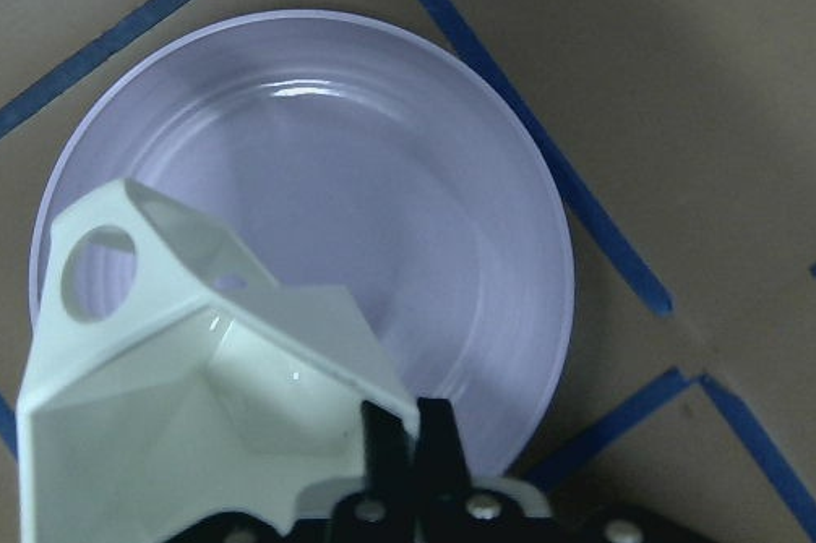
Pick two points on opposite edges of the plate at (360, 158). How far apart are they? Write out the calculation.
Real size ≈ 19.2 cm
Edge pixels: (80, 125), (571, 297)
Apparent size = sqrt((571 - 80)^2 + (297 - 125)^2) = 520 px
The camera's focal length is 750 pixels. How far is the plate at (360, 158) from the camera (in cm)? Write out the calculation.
Distance from the camera = focal length * real size / apparent size = 750 * 19.2 / 520 = 27.7 cm
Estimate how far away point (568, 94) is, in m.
0.298
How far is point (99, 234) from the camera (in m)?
0.199
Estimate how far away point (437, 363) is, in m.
0.292
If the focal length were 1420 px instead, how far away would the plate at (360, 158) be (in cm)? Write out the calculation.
Distance from the camera = focal length * real size / apparent size = 1420 * 19.2 / 520 = 52.4 cm
